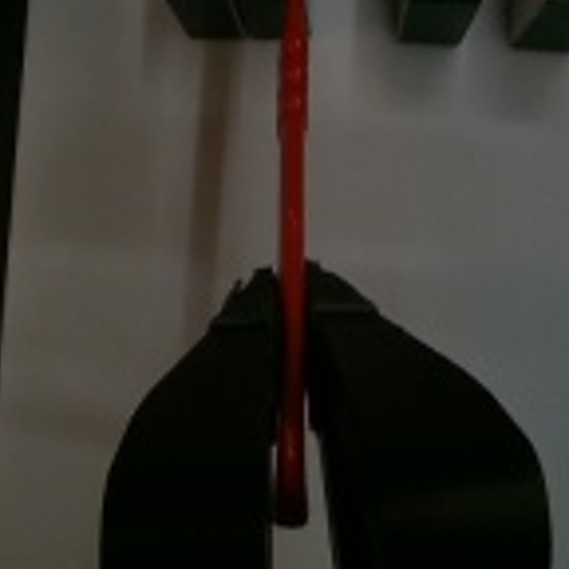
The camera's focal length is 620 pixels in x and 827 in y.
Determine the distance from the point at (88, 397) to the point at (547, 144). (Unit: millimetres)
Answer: Approx. 184 millimetres.
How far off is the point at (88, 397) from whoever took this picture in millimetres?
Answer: Approx. 237 millimetres.
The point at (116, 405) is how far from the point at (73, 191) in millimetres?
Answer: Approx. 65 millimetres.
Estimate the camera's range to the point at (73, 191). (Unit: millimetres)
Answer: Approx. 240 millimetres.
